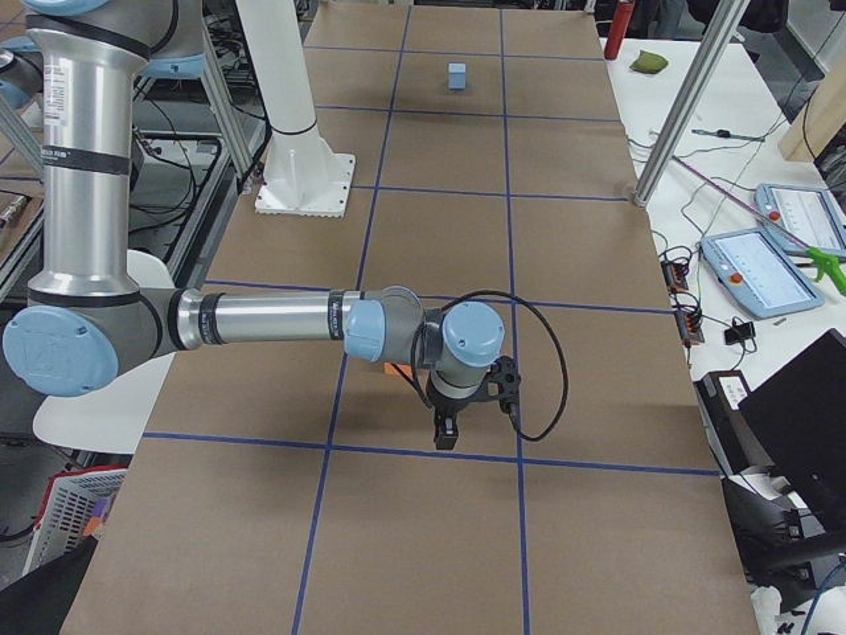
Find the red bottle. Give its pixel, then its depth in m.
(620, 21), 1.967 m
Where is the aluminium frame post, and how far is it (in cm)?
(693, 103), 114.6 cm
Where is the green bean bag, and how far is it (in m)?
(648, 62), 2.036 m
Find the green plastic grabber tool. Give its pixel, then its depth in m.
(824, 261), 1.329 m
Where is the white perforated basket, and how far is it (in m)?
(72, 496), 1.642 m
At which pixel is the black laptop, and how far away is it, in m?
(797, 416), 0.867 m
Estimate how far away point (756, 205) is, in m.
1.550
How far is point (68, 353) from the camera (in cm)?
56.0
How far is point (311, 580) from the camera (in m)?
0.881
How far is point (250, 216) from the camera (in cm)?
140.1
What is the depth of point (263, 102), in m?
1.219
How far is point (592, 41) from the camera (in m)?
2.008
